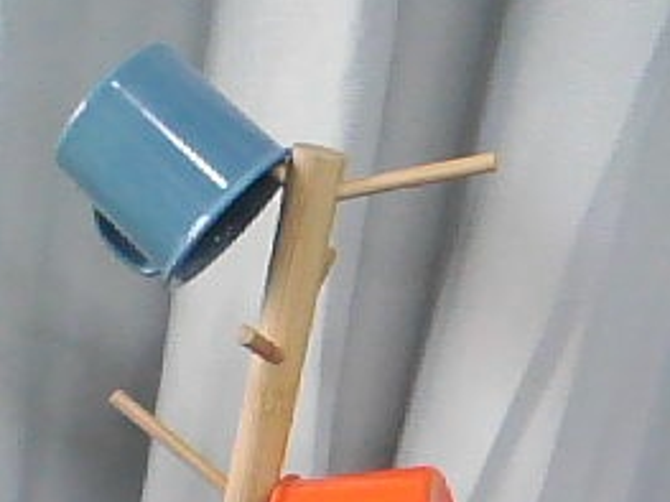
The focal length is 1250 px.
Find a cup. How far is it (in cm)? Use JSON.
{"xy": [169, 161], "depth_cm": 47.1}
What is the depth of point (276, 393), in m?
0.513
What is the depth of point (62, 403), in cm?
70.6
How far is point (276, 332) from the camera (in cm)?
49.6
